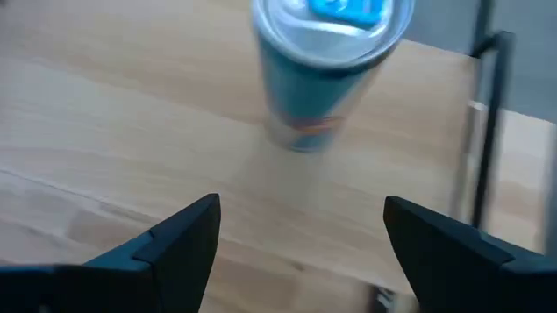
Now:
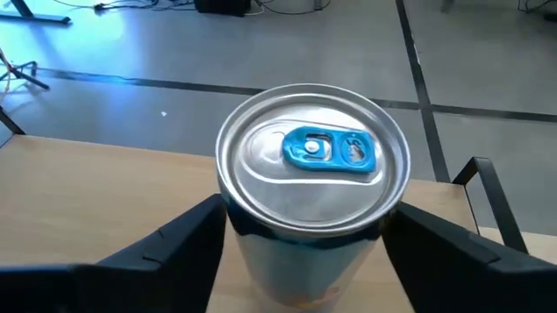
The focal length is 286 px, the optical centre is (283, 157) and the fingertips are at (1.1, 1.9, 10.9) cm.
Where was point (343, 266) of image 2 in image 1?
[342, 96]
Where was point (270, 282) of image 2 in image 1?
[282, 106]
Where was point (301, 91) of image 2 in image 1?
out of view
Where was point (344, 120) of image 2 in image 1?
out of view
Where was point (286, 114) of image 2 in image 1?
out of view
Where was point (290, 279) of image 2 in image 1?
[296, 106]
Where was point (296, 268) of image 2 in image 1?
[304, 95]
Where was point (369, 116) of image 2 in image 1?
out of view
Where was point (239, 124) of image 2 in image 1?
out of view
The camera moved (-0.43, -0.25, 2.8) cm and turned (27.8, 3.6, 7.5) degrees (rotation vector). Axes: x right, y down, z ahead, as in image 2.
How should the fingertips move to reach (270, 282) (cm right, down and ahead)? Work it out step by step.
Match in image 1: (282, 106)
Lens distortion: small
Corrected for the turn = (282, 106) rotated by (-27.8, -3.6, -7.5) degrees = (266, 250)
Parallax in y = 250 − 282 = -32 px
Pixels from centre = 250 − 157 = 93 px
Depth = (focal length × move down − pixels from centre × move ahead) / parallax = (286 × (-0.25) − 93 × 2.8) / (-32) = (-71.5 − 260.4) / (-32) = -331.9 / (-32) = 10.4 cm
Right of the camera = (x − centre x) × depth / focal length = (270 − 283) × 10.4 / 286 = -0.5 cm
Down from the camera = (y − centre y) × depth / focal length = (282 − 157) × 10.4 / 286 = 4.5 cm
From the fingertips = (right, down, depth) − fingertips = (-0.5, 4.5, 10.4) − (1.1, 1.9, 10.9) = (-1.6, 2.6, -0.5) cm
Between the fingers? no
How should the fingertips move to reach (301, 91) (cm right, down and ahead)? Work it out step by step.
Match in image 1: out of view, so can't triangulate
Estimated depth ≈ 10.2 cm
Right of the camera = (x − centre x) × depth / focal length = (301 − 283) × 10.2 / 286 = 0.6 cm
Down from the camera = (y − centre y) × depth / focal length = (91 − 157) × 10.2 / 286 = -2.4 cm
From the fingertips = (right, down, depth) − fingertips = (0.6, -2.4, 10.2) − (1.1, 1.9, 10.9) = (-0.5, -4.3, -0.7) cm
Between the fingers? no
